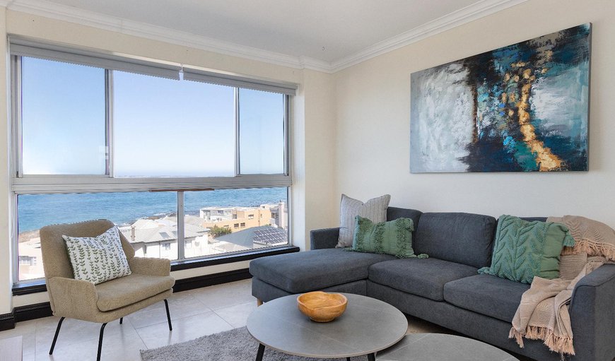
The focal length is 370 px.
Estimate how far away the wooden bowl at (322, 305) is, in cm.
201.8
